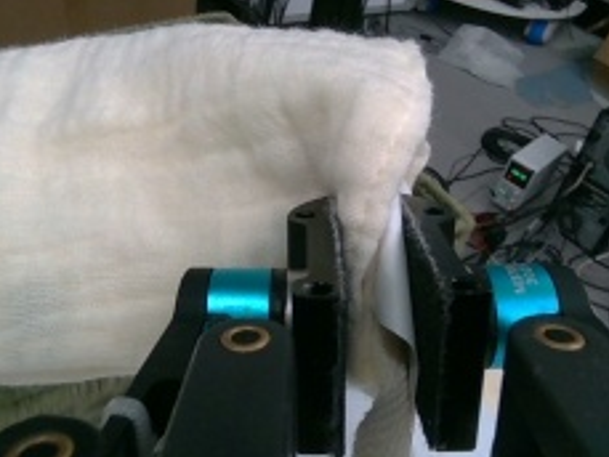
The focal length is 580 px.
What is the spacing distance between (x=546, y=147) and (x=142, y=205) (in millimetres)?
1609

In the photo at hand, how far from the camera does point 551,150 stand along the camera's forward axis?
1567 millimetres

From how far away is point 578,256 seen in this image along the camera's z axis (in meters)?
1.501

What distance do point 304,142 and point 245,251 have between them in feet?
0.108

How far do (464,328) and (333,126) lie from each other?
4.9 centimetres

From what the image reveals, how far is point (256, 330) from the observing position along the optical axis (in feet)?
0.230

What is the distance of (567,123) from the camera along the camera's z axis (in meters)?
2.063

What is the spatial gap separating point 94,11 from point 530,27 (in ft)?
6.029

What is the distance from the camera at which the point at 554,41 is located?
259.9 cm

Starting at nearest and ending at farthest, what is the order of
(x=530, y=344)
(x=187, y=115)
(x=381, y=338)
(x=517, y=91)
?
1. (x=530, y=344)
2. (x=381, y=338)
3. (x=187, y=115)
4. (x=517, y=91)

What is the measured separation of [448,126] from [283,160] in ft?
6.201

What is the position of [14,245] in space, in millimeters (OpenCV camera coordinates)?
(-67, 4, 133)

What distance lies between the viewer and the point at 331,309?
7.6 cm

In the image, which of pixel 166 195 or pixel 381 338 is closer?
pixel 381 338

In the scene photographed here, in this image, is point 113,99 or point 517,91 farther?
point 517,91

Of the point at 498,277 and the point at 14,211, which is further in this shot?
the point at 14,211

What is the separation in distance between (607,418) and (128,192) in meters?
0.112

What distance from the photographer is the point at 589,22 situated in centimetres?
269.1

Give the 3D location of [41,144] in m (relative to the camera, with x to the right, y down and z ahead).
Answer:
(-0.064, -0.021, 0.141)

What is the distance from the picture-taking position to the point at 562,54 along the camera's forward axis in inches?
98.32

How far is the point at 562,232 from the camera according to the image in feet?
5.074

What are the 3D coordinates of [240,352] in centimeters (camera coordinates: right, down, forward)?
(-0.7, 1.4, 6.6)

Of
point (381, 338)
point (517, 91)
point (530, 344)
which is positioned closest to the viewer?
point (530, 344)
